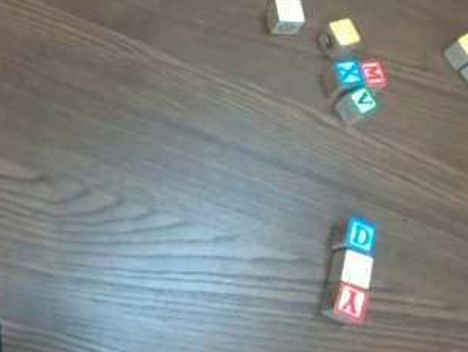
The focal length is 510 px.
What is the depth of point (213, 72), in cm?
52.9
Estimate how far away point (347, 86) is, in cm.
54.5
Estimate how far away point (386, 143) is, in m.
0.575
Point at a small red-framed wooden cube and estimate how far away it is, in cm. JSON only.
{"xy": [347, 298], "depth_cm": 46.5}
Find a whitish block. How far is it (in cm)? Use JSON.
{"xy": [285, 16], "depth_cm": 54.8}
